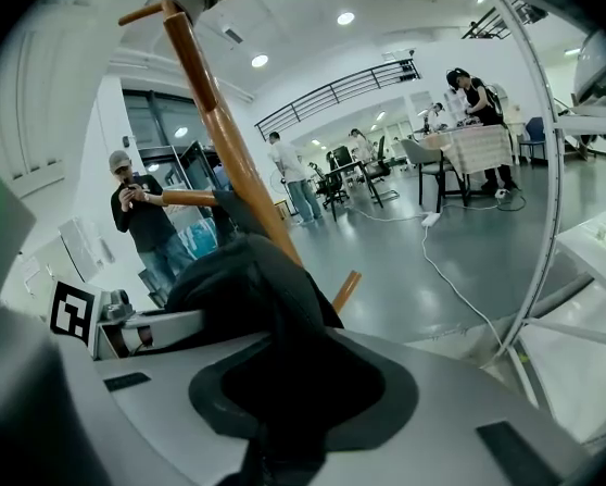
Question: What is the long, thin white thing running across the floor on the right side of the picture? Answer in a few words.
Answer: A white power cable

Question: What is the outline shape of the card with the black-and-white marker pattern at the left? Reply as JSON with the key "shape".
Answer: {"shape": "square"}

Question: What's the z-distance of point (376, 318) from the camera (inches)? Answer in JSON.
Answer: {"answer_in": 31.1}

Question: Depth to the rack pole near (215, 109), please. In inches, please. Answer in JSON.
Answer: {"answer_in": 5.2}

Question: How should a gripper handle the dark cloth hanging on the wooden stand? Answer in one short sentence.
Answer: Pinch a fold of the cloth firmly and lift it clear of the wooden pegs so it doesn't snag.

